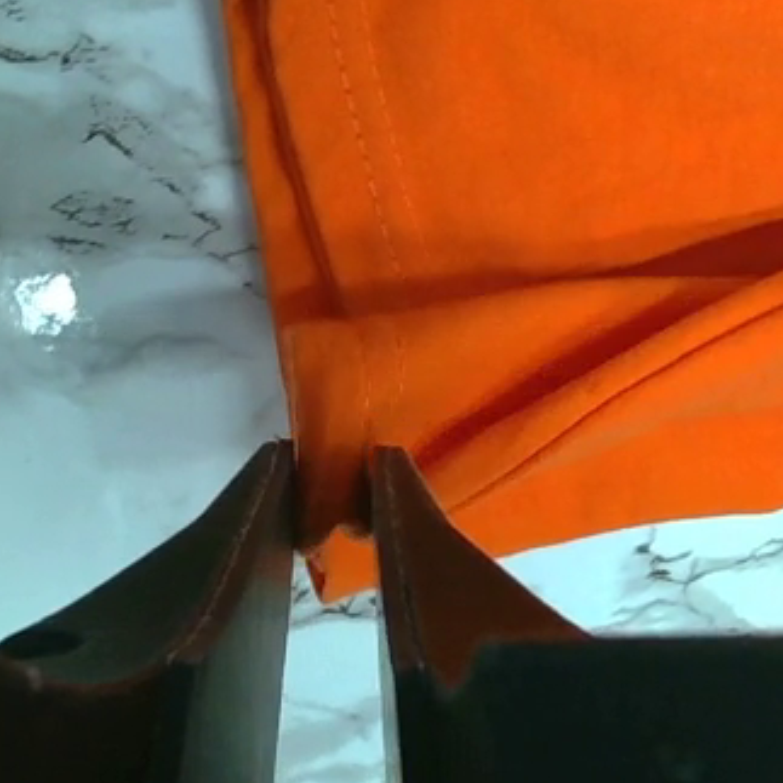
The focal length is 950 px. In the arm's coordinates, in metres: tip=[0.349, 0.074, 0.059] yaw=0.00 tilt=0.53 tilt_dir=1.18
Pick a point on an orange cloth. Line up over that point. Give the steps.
Orange cloth: at (667, 78)
Where the gripper would land: (315, 412)
Gap right in the picture: about 0.070 m
Gap up in the picture: about 0.053 m
Picture right, in the arm's axes = (cos(yaw), sin(yaw)) = (cos(0.00), sin(0.00)) = (1.000, 0.000)
Picture up, in the arm's axes = (-sin(yaw), cos(yaw)) = (0.000, 1.000)
Move = gap right * picture right + gap up * picture up = 0.070 * (1.000, 0.000) + 0.053 * (0.000, 1.000) = (0.070, 0.053) m
Goal = tip + move = (0.349, 0.074) + (0.070, 0.053) = (0.419, 0.127) m
Distance to move = sqrt(0.070^2 + 0.053^2) = 0.088 m
Lined up before moving (within 0.02 m)? 0.088 >= 0.02, so no
